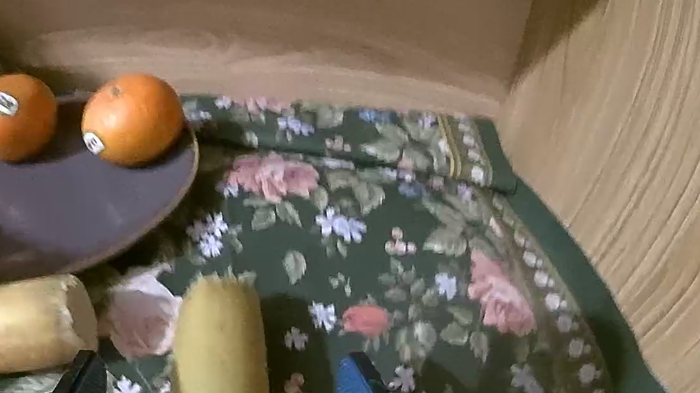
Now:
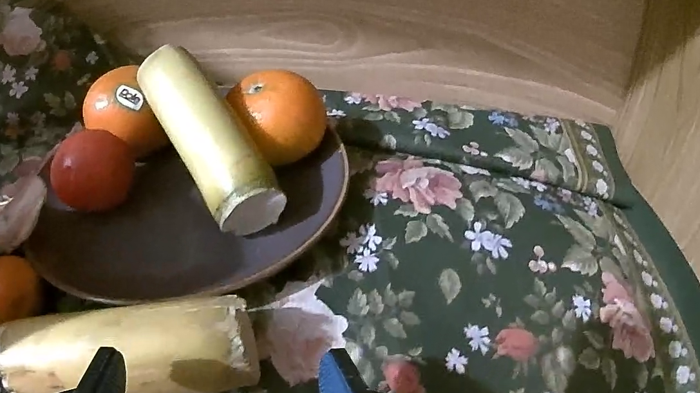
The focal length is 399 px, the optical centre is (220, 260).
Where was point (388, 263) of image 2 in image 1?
[232, 248]
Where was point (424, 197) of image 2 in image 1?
[276, 188]
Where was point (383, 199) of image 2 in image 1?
[233, 191]
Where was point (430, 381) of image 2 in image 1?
[270, 357]
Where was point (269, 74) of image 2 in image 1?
[129, 78]
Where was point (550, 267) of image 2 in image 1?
[410, 248]
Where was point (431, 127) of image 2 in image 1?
[294, 124]
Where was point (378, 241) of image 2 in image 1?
[223, 228]
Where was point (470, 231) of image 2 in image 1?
[321, 217]
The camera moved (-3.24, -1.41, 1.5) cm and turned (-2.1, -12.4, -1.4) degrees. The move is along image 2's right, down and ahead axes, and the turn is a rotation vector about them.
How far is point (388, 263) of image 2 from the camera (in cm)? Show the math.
Same point in image 1: (232, 248)
Lens distortion: too large to triangulate
Depth by eye ≈ 18.3 cm
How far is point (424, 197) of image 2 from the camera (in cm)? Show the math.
Same point in image 1: (276, 188)
Lens distortion: too large to triangulate
Depth by eye ≈ 20.6 cm
